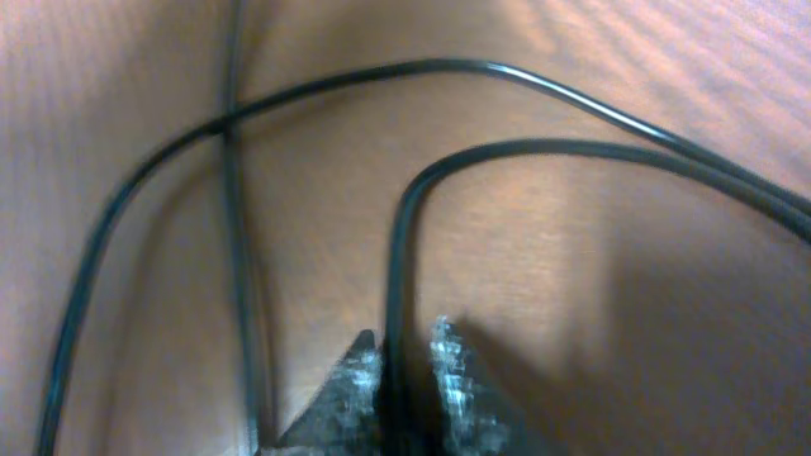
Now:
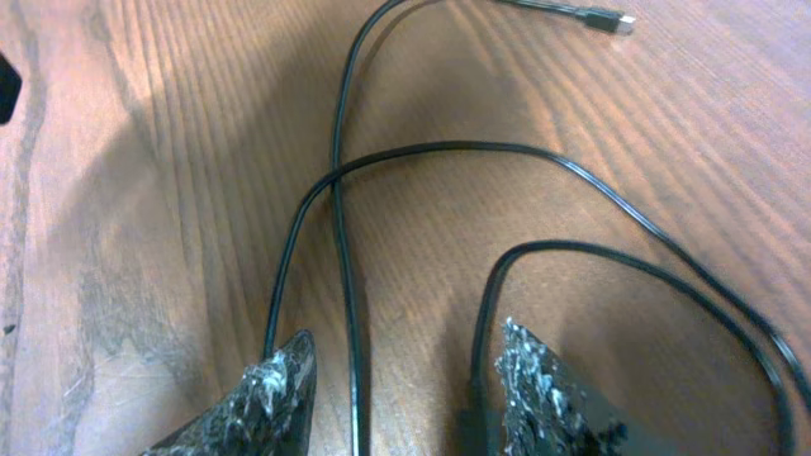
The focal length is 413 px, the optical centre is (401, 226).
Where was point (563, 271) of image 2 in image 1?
[576, 214]
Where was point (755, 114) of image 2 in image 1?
out of view
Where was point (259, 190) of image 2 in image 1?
[126, 161]
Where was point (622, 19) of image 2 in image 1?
out of view
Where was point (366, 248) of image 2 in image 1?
[278, 220]
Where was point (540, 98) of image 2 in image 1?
out of view
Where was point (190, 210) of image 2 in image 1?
[29, 202]
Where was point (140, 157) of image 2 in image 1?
out of view
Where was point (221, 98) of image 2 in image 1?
[80, 51]
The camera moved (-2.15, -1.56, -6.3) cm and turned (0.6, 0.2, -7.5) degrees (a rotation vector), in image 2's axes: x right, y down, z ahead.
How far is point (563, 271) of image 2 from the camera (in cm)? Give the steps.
In image 1: (576, 214)
Lens distortion: small
Corrected for the turn = (576, 214) rotated by (-0.6, -0.2, 7.5) degrees = (574, 241)
Shift in y = 241 - 271 = -30 px
Pixels from centre = 241 - 226 = 15 px
Depth = (focal length * move down - pixels from centre * move ahead) / shift = (413 * (-1.56) - 15 * (-6.3)) / (-30) = (-644.28 - (-94.5)) / (-30) = -549.78 / (-30) = 18.3 cm
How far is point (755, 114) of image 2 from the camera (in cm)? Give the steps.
In image 1: out of view, so can't triangulate
Depth by eye: about 21.2 cm
